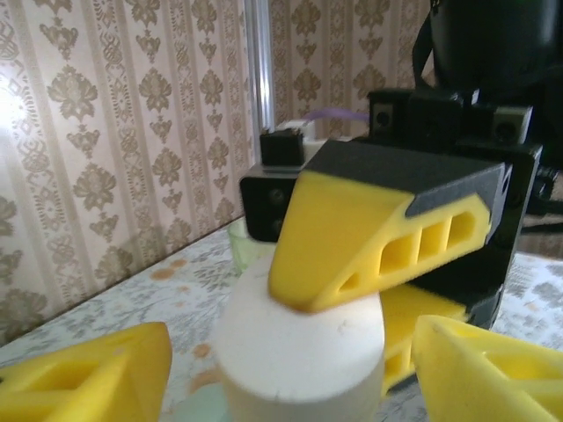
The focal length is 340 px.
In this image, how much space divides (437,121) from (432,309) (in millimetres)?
67

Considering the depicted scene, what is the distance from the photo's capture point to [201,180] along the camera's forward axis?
2.346 ft

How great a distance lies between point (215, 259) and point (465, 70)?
530mm

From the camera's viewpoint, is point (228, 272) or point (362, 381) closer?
point (362, 381)

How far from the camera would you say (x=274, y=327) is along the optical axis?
0.081 m

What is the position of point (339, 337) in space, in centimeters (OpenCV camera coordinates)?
(1.3, 2.9, 7.8)

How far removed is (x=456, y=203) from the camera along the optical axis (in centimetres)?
8.8

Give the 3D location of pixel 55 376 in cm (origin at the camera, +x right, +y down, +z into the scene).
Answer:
(-4.4, 3.2, 6.5)

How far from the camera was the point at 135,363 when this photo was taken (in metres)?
0.072

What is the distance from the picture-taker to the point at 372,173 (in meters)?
0.089

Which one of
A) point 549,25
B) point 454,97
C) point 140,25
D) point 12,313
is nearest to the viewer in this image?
point 454,97

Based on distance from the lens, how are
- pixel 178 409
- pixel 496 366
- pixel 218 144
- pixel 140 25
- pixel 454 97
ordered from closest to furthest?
pixel 496 366, pixel 454 97, pixel 178 409, pixel 140 25, pixel 218 144

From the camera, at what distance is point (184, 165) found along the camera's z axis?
669mm

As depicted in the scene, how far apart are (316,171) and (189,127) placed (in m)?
0.623

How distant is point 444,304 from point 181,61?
0.641m

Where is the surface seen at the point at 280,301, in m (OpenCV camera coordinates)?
(-0.001, 0.023, 0.086)

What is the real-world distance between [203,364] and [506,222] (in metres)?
0.358

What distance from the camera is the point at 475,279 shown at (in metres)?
0.132

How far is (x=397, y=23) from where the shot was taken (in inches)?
25.06

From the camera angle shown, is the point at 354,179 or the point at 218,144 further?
the point at 218,144

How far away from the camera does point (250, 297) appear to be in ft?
0.296

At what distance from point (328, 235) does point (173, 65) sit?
62.9 centimetres

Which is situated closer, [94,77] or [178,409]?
[178,409]
